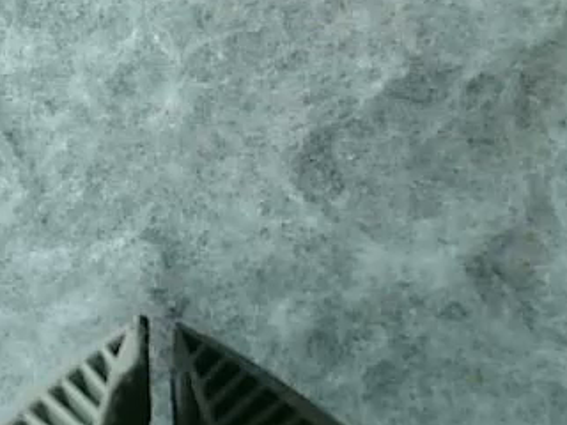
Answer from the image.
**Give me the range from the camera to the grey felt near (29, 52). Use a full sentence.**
The estimated depth of the grey felt near (29, 52) from the camera is 6 inches.

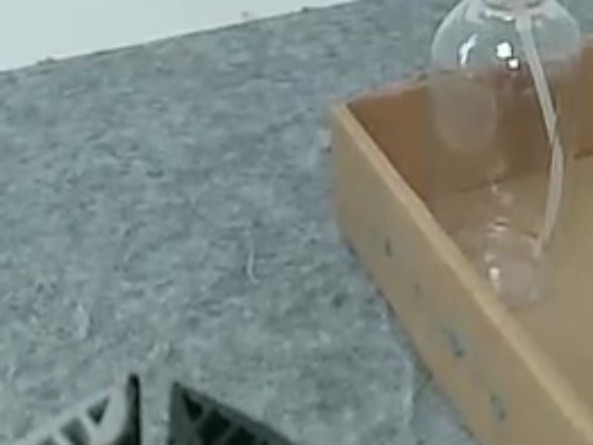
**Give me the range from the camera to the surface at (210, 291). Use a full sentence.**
The estimated depth of the surface at (210, 291) from the camera is 14 inches.

